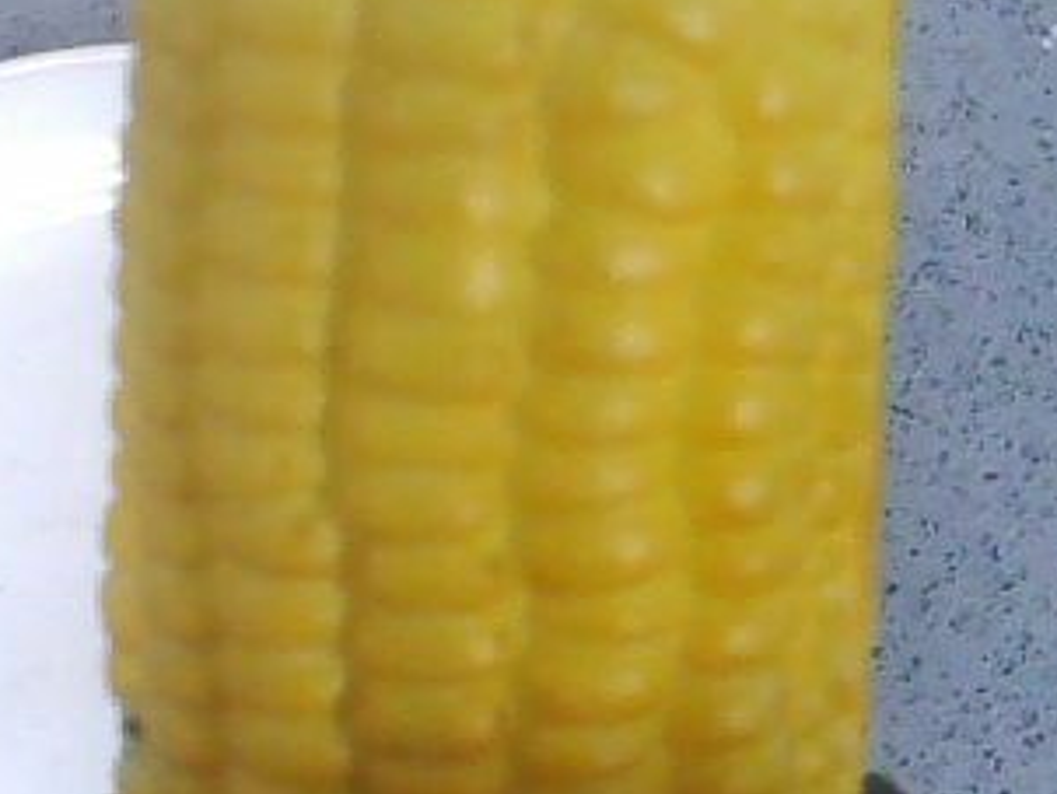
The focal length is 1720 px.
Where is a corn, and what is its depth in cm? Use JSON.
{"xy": [509, 218], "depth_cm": 8.7}
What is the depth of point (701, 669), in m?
0.09
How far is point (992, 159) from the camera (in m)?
0.35
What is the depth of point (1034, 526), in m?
0.32
